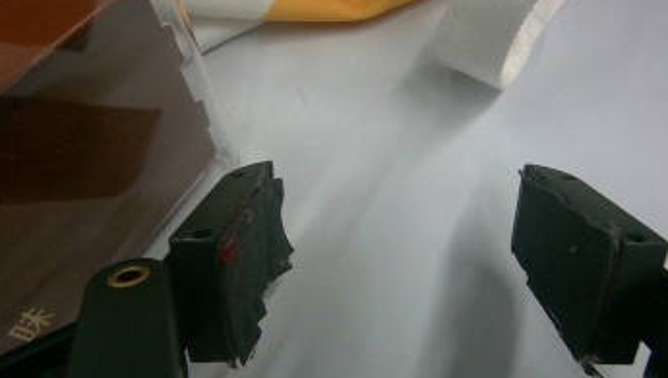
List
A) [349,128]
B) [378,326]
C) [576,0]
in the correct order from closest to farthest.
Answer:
[378,326] → [349,128] → [576,0]

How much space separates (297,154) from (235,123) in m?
0.03

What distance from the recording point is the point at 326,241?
0.12 m

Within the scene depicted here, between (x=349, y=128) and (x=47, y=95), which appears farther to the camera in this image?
(x=349, y=128)

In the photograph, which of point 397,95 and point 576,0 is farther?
point 576,0

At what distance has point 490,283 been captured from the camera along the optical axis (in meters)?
0.11

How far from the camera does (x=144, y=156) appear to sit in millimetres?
99

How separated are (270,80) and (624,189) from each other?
0.395 feet

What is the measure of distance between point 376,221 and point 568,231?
5.5 cm

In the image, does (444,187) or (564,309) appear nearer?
(564,309)

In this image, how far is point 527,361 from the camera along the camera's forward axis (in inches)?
3.87

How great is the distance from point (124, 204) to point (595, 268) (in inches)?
3.83

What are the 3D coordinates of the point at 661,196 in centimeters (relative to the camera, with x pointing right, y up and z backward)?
(9.8, -0.2, -12.0)

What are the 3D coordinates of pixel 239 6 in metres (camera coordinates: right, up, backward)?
(-0.033, 0.063, -0.147)

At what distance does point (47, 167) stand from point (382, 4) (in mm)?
120

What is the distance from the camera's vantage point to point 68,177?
83mm

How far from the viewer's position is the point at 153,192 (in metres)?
0.11

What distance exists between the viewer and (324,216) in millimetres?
121

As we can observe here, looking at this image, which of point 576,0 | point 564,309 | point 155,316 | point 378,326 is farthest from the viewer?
point 576,0

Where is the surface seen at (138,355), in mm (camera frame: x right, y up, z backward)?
(-21, -18, -48)

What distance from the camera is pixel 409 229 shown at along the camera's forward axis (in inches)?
4.64

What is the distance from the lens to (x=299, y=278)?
112 millimetres

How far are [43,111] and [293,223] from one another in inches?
2.54
